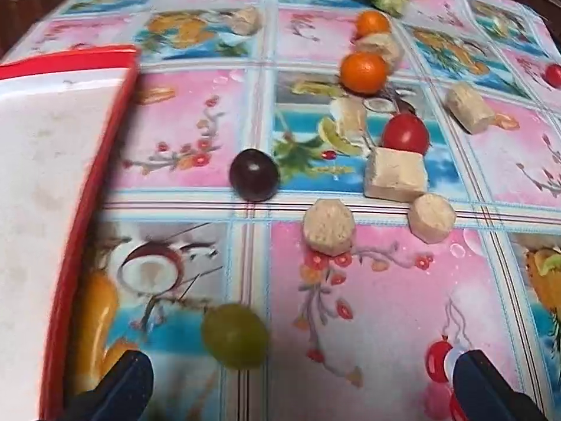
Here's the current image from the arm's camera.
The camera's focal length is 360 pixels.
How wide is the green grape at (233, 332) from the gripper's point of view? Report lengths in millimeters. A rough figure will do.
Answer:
26 mm
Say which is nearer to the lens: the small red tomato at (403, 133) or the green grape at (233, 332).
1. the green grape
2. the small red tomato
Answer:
1
